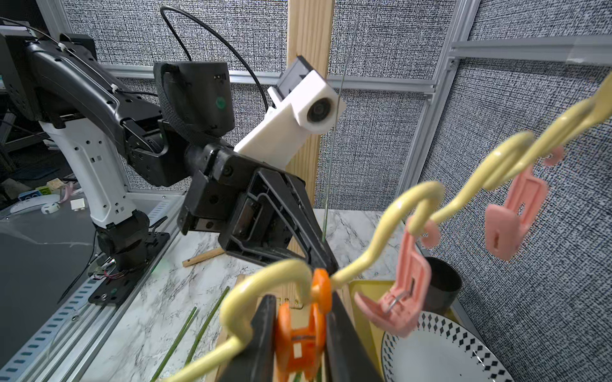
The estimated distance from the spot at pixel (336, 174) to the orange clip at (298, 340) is 71.0 cm.
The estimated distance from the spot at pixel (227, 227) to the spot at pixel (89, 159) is 40.8 cm.
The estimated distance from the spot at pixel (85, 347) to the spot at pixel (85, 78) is 44.0 cm.
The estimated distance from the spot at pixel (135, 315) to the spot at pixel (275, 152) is 49.9 cm.
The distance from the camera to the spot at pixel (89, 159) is 39.0 cm.
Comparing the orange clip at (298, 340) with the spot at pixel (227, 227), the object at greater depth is the spot at pixel (227, 227).
